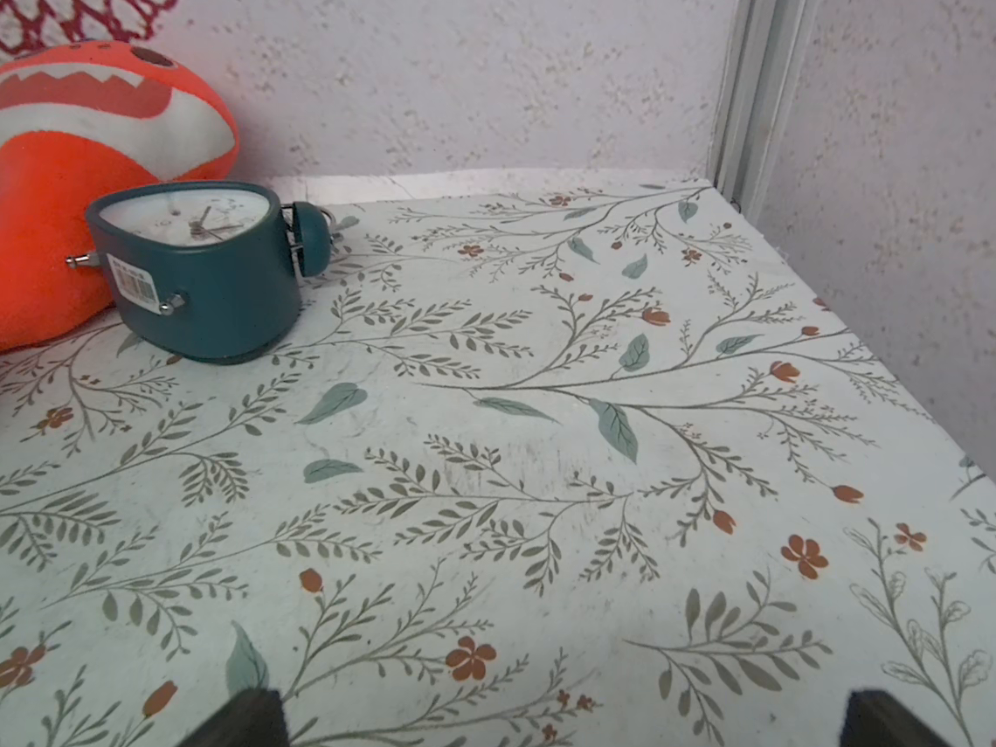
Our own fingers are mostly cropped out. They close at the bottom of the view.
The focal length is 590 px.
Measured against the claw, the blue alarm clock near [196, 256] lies left.
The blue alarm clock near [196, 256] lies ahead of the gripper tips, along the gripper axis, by 7.7 inches.
